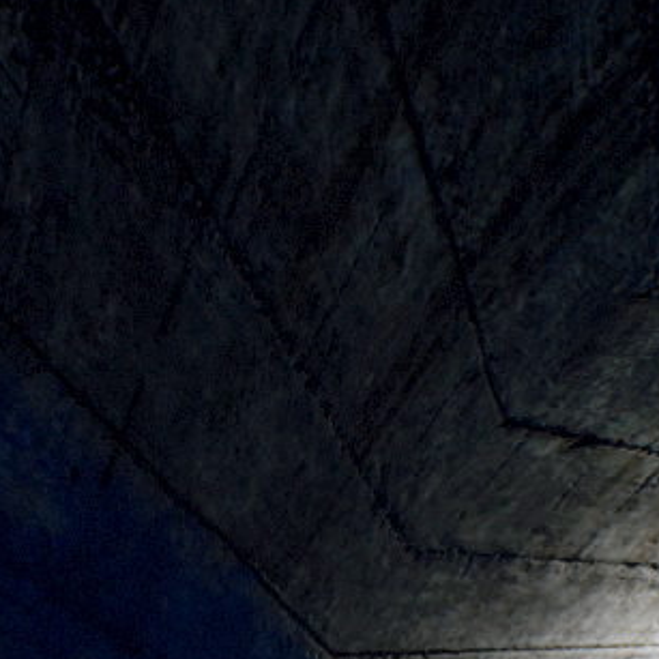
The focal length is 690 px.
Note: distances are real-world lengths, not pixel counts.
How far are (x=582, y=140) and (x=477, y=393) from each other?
43 cm

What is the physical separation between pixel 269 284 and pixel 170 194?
193 millimetres

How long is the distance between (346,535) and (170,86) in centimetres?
87

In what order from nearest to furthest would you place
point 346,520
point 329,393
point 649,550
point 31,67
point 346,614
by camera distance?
point 31,67, point 329,393, point 346,520, point 346,614, point 649,550

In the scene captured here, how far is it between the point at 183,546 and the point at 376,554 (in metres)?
0.45

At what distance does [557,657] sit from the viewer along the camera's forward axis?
80.7 inches

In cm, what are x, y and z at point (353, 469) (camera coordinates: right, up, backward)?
(4, -25, -123)

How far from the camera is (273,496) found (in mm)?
1167

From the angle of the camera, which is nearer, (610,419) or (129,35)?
(129,35)

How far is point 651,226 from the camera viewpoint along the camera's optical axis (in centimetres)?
113

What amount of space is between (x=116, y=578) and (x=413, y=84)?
85cm

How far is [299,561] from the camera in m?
1.28

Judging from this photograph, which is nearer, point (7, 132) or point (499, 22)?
point (7, 132)

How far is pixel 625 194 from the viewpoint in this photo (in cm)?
109

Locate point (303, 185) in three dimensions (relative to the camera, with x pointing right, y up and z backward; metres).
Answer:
(-0.04, 0.17, -0.92)

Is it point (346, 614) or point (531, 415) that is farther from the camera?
point (346, 614)

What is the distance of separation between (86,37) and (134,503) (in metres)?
0.64

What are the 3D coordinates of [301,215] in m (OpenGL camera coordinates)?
(-0.04, 0.14, -0.94)

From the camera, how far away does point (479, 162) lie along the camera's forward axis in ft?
3.30

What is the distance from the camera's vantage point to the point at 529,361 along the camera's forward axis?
126 centimetres

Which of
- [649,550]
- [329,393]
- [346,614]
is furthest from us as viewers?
[649,550]

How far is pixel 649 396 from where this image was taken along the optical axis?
1.46 m

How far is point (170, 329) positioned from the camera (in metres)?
0.92
